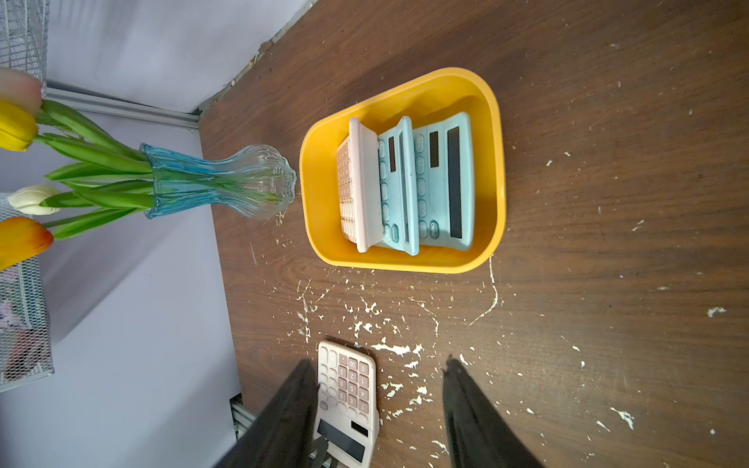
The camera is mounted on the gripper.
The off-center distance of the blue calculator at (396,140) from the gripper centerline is 1.8 centimeters to the right.
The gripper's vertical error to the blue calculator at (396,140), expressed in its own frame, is 4.5 centimeters up.
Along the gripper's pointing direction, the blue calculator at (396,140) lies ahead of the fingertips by 20.6 centimeters.
